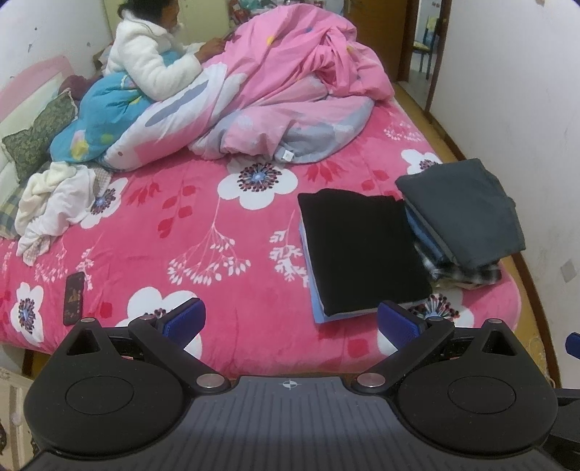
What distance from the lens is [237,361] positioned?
1.677 feet

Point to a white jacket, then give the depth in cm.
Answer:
(153, 58), 69.7 cm

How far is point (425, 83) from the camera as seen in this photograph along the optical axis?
2.310m

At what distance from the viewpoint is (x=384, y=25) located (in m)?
1.781

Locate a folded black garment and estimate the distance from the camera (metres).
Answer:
[362,250], 0.539 metres

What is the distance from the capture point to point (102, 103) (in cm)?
68.6

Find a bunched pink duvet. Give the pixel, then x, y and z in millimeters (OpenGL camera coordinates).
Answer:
(290, 87), at (-2, 557, -888)

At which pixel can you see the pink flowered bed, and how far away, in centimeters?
[217,232], 70.9 centimeters

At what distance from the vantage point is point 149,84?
0.714m

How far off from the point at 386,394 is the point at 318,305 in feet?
1.495

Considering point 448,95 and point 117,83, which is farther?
point 448,95

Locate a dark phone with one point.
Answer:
[73,297]

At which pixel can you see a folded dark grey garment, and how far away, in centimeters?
(463, 210), 49.3 centimeters

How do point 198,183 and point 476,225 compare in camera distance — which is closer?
point 476,225

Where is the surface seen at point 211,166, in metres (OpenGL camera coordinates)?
(-0.269, 0.242, -0.864)

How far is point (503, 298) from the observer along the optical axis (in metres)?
0.522

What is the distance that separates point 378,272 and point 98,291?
0.721m

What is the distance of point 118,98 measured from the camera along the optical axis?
2.327ft

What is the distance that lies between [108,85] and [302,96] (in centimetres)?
75.1

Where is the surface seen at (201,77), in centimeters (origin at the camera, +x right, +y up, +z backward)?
(-31.3, 55.9, -78.0)

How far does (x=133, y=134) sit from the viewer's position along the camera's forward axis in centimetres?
72.5

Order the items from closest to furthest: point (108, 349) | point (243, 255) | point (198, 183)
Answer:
point (108, 349)
point (243, 255)
point (198, 183)

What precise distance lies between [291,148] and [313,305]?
524 mm
